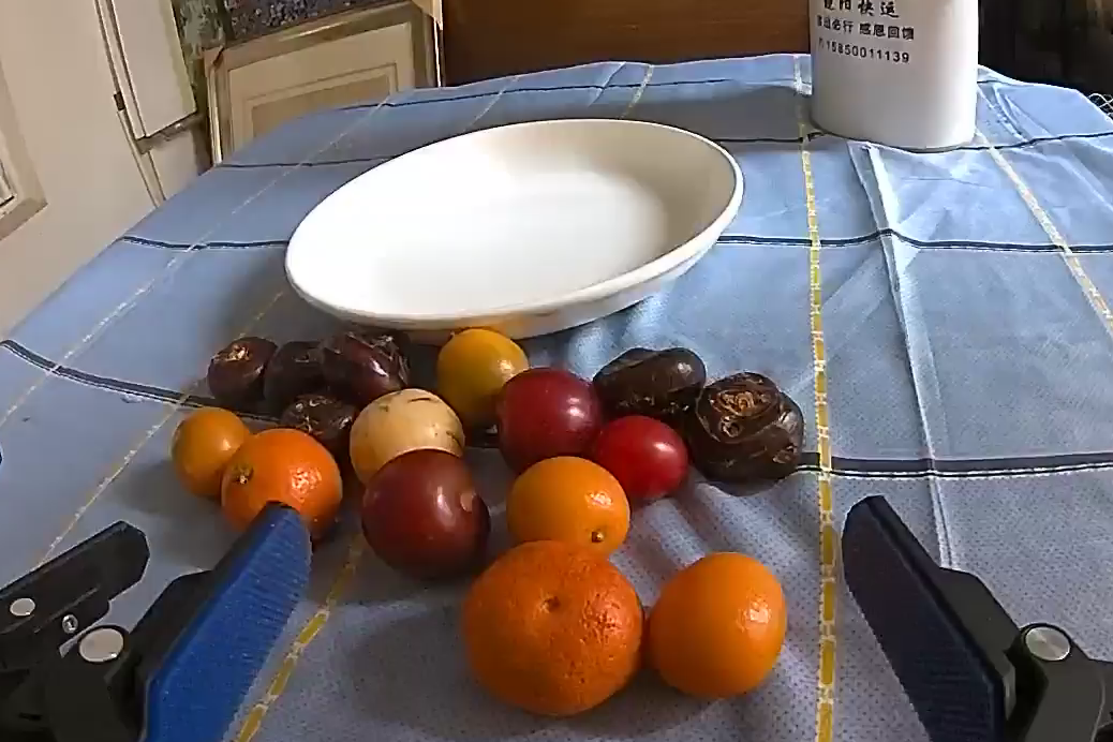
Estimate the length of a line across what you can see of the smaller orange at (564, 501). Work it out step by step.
True span ≈ 3.6 cm
Edge pixels: (509, 493), (629, 511)
Span in pixels = √((629 − 509)² + (511 − 493)²) = 121 px
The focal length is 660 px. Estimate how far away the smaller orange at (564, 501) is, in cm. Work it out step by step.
Distance = focal length × true span / span in pixels = 660 × 3.6 / 121 = 19.6 cm
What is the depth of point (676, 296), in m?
0.316
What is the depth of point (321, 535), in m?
0.217
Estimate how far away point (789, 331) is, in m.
0.283
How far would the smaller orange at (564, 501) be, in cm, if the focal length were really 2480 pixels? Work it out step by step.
Distance = focal length × true span / span in pixels = 2480 × 3.6 / 121 = 73.8 cm
